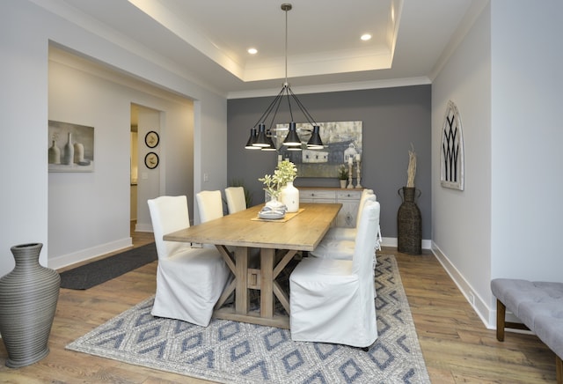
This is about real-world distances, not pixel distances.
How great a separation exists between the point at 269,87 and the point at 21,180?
12.6 feet

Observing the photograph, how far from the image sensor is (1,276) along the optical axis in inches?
92.5

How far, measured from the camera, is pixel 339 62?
4617 mm

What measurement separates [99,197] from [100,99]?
137 centimetres

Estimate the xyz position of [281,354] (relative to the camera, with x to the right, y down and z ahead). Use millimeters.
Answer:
(-3, 1005, 2027)

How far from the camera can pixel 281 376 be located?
71.1 inches

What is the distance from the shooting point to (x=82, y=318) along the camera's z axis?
8.38 ft

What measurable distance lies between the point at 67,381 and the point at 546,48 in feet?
12.1

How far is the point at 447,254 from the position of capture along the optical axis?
12.7ft

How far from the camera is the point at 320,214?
3.36 meters

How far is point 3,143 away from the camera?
7.54 ft

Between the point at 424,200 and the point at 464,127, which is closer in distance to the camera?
the point at 464,127

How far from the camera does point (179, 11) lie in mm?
3348

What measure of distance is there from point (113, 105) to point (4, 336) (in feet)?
12.0

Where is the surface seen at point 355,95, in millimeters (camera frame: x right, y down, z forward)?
(1185, -1536, 5219)

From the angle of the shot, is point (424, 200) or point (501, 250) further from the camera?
point (424, 200)

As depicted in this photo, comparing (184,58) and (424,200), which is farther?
(424,200)

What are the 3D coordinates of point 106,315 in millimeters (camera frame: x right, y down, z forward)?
(-1392, 980, 2596)

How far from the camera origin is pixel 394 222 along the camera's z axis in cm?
511

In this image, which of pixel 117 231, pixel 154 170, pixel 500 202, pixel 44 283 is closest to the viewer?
pixel 44 283

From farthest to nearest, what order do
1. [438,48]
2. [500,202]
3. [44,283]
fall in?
1. [438,48]
2. [500,202]
3. [44,283]

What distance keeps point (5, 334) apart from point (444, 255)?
13.6 ft

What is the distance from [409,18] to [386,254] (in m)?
2.95
